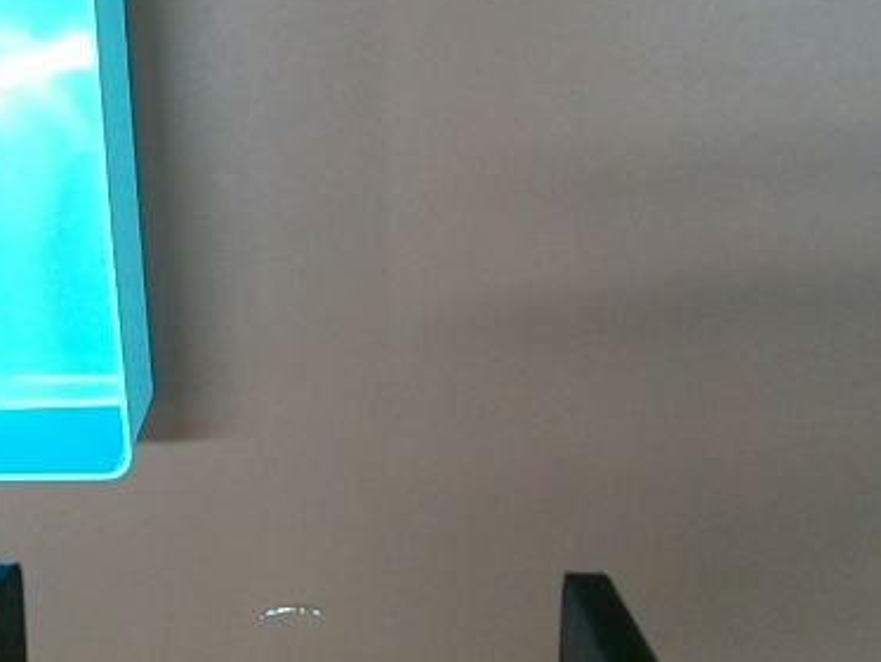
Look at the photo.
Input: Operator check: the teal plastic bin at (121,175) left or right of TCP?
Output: left
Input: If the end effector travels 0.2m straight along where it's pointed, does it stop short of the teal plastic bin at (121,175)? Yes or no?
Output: yes
